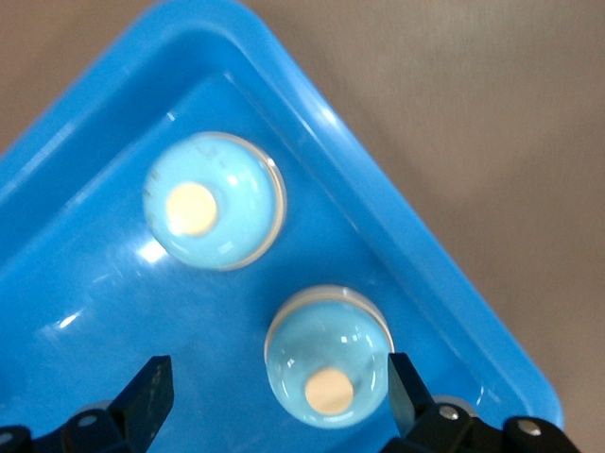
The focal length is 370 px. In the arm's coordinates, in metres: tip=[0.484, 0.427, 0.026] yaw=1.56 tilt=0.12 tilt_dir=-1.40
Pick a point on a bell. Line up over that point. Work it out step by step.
Bell: at (328, 369)
Spot straight below the gripper: (280, 360)
Error right in the picture ≈ 0.022 m
Error up in the picture ≈ 0.002 m
Picture right, in the arm's axes = (cos(yaw), sin(yaw)) = (cos(1.56), sin(1.56)) = (0.011, 1.000)
Picture up, in the arm's axes = (-sin(yaw), cos(yaw)) = (-1.000, 0.011)
Move = error right * picture right + error up * picture up = 0.022 * (0.011, 1.000) + 0.002 * (-1.000, 0.011) = (-0.002, 0.022) m
Goal = tip + move = (0.484, 0.427) + (-0.002, 0.022) = (0.482, 0.449) m
Length of the move = sqrt((-0.002)^2 + 0.022^2) = 0.022 m
Lined up before the move (within 0.02 m)? 0.022 >= 0.02, so no
